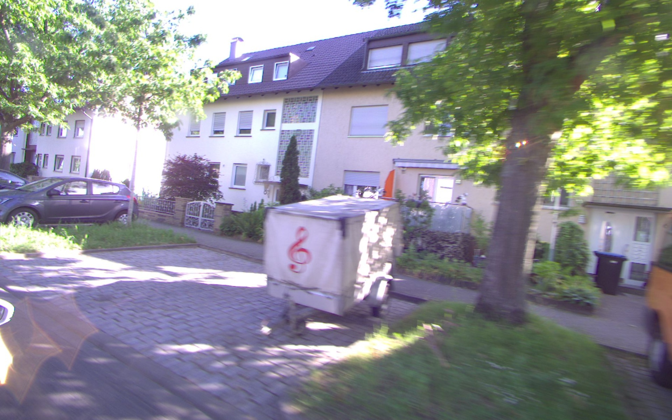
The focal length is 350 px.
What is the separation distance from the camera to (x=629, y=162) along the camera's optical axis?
4.77 metres

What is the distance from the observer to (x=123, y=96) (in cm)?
765

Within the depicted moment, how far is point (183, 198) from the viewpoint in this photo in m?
15.0

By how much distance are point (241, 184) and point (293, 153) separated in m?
5.79

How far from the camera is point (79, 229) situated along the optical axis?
8.87 metres

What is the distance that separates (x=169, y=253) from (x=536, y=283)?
865 centimetres

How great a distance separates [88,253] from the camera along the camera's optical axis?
7.16 meters

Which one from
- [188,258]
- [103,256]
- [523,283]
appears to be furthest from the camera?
[188,258]

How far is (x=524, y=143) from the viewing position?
441 centimetres

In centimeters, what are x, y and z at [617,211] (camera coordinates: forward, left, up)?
(1056, -858, 23)

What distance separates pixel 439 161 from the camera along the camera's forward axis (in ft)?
43.0

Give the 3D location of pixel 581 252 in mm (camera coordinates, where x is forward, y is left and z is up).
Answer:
(8358, -5898, -771)

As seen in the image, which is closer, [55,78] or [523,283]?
[523,283]

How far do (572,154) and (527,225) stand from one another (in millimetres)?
2114

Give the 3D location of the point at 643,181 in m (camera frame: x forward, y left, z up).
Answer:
(5.42, -4.80, 0.57)

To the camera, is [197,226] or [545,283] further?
[197,226]

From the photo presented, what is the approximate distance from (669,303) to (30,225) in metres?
11.6

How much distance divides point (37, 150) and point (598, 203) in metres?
41.6

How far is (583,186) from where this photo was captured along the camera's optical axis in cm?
541

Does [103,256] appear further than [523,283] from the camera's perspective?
Yes

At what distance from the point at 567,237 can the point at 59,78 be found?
1280 cm

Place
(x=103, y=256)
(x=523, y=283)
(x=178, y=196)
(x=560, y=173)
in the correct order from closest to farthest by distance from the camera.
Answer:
(x=523, y=283) → (x=560, y=173) → (x=103, y=256) → (x=178, y=196)

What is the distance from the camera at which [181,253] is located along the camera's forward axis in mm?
8389
